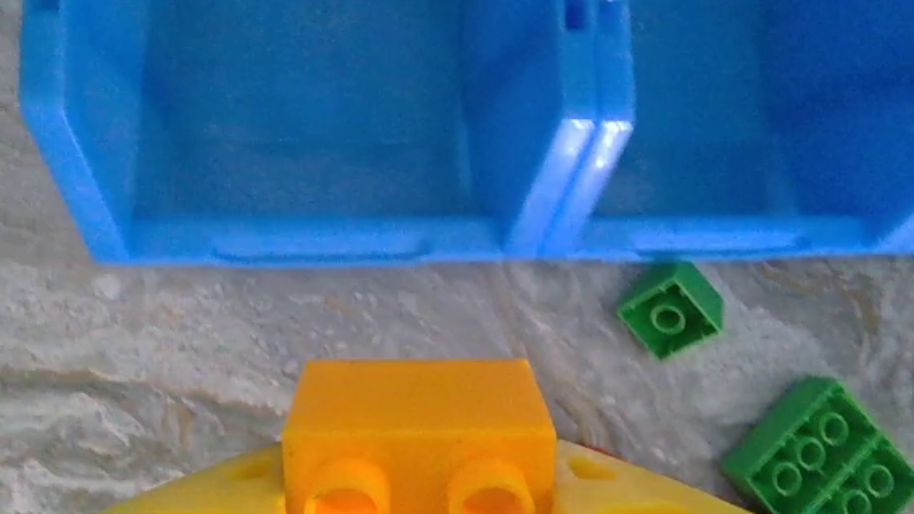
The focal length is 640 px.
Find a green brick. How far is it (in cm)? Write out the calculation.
Pixel: (673, 310)
Edges: (641, 340), (706, 280)
Size in pixels = √((706 - 641)² + (340 - 280)²) = 88 px
Real size ≈ 3.9 cm
Distance = focal length × real size / size in pixels = 640 × 3.9 / 88 = 28.4 cm
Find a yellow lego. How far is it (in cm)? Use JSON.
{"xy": [421, 500], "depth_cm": 7.8}
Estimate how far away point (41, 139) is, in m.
0.163
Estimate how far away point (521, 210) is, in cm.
20.8
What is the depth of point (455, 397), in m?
0.086
